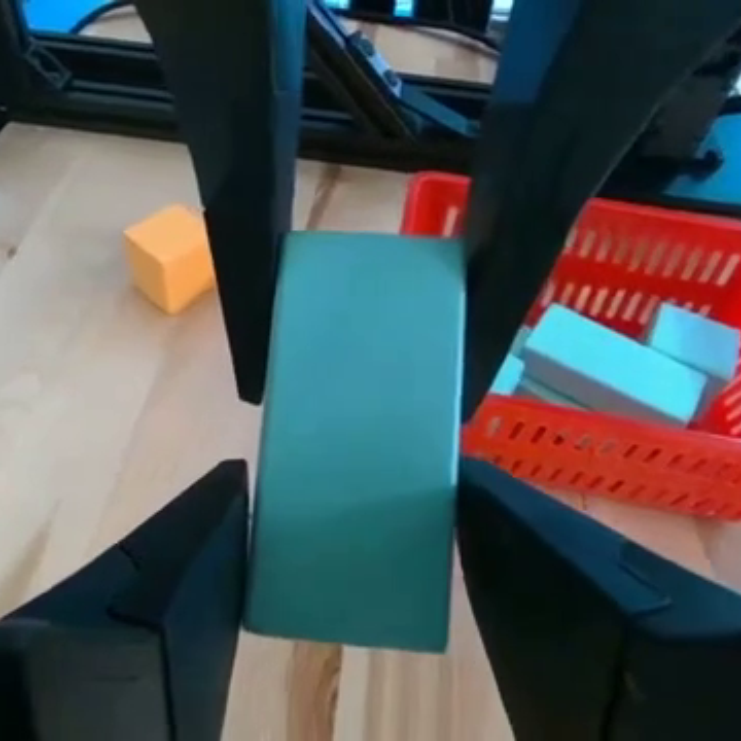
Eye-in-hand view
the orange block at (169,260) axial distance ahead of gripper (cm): 18.0
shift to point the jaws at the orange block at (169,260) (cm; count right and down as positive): -6.3, -0.2
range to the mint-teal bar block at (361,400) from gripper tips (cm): 2.1
